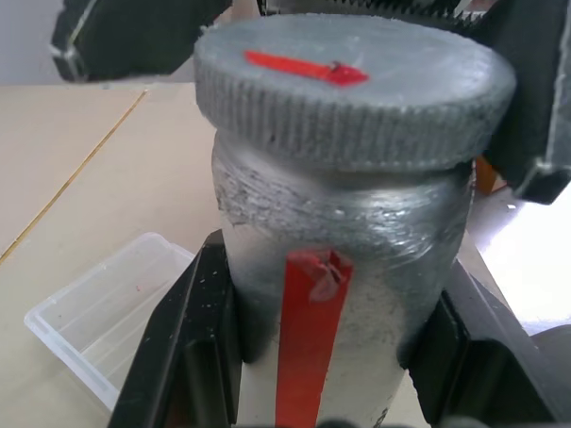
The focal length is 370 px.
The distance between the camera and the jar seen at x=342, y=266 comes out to 5.5 centimetres.
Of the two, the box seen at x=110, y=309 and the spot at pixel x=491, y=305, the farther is the box seen at x=110, y=309.
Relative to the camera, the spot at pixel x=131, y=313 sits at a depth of 24.7 centimetres.
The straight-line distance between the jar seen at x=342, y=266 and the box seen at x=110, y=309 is 24.0 centimetres.
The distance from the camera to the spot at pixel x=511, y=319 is 6.4 centimetres.
